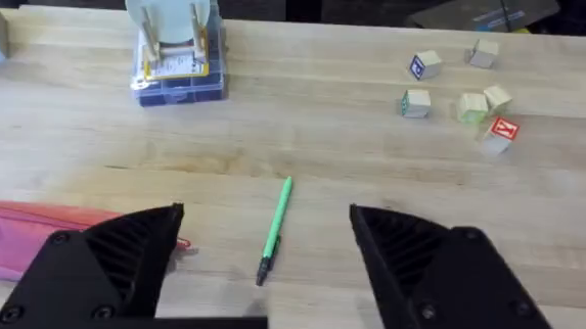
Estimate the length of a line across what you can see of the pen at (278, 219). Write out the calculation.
True span: about 14.0 cm
Edges: (259, 285), (291, 179)
Span in the image = sqrt((291 - 259)^2 + (285 - 179)^2) = 111 px
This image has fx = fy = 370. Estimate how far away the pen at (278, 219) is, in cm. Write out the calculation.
Depth = focal length * true span / span in the image = 370 * 14.0 / 111 = 46.7 cm
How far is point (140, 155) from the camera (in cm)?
52.1
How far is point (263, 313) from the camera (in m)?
0.42
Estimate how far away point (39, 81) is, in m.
0.59
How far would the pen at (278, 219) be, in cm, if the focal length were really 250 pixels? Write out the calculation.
Depth = focal length * true span / span in the image = 250 * 14.0 / 111 = 31.5 cm
